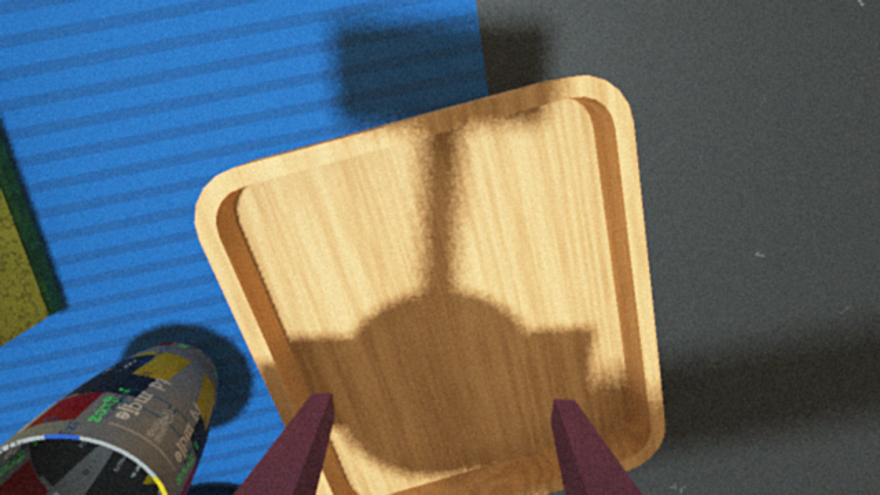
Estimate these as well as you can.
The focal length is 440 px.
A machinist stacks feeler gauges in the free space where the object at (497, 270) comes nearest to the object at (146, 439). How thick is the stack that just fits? 2.0 cm
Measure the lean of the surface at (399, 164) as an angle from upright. 90°
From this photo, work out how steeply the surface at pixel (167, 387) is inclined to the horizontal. 82°
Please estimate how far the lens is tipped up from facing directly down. 19°
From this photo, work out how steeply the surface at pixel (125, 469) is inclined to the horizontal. 81°
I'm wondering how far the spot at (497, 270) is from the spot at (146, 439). 12.2 cm
